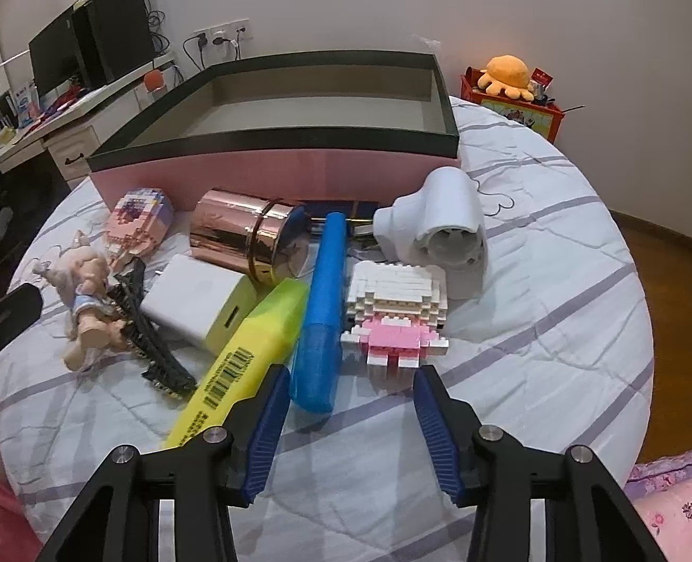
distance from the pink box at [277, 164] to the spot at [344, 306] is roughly 99 mm
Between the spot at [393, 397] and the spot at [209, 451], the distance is 81 mm.
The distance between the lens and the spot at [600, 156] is 1015 mm.
